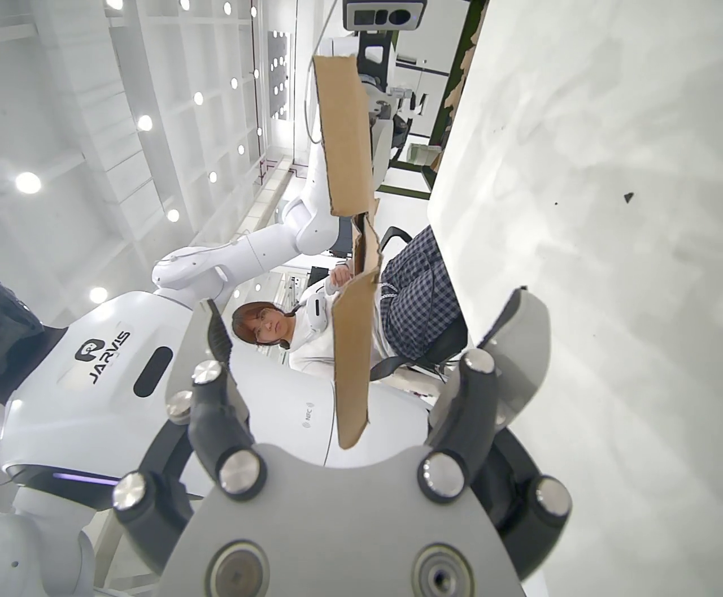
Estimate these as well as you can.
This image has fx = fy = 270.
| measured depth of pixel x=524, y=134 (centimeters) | 32.4 |
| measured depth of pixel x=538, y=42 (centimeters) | 29.9 |
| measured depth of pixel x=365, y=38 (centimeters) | 26.1 |
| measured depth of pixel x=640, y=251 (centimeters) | 17.8 |
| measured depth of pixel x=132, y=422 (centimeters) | 30.1 |
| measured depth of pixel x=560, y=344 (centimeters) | 24.5 |
